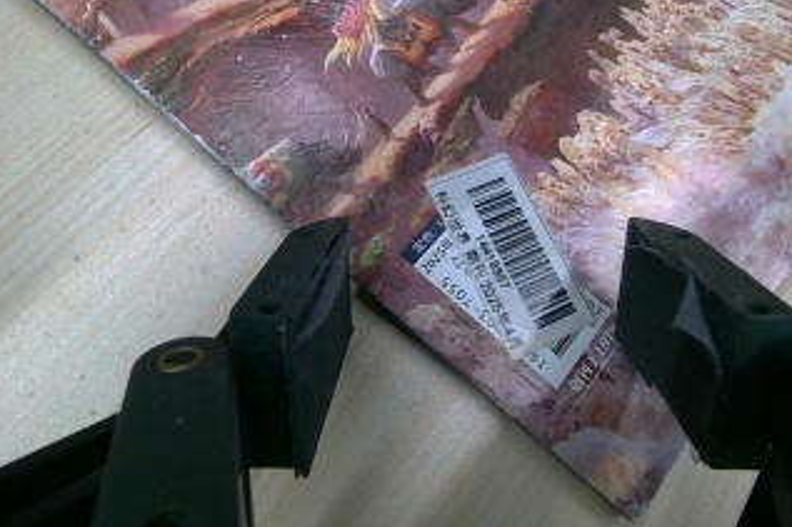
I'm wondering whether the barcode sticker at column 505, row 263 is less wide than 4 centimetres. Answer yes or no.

Yes

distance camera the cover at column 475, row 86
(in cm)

13.0

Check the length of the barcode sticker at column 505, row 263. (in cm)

4.2

